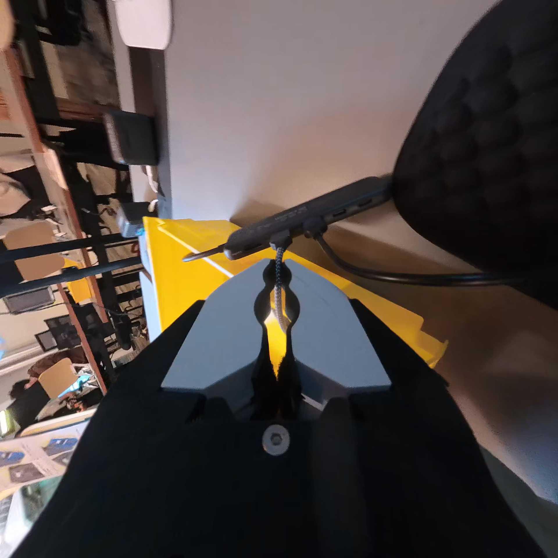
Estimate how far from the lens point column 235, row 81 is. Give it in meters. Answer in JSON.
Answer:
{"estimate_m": 0.248}
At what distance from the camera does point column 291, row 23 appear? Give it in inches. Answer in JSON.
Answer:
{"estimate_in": 7.5}
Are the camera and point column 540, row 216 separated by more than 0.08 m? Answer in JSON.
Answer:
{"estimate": true}
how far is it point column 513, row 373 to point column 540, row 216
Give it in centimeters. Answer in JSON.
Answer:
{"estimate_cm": 10.5}
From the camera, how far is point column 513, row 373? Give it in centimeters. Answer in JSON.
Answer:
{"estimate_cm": 15.6}
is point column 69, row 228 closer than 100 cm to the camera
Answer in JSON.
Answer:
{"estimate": false}
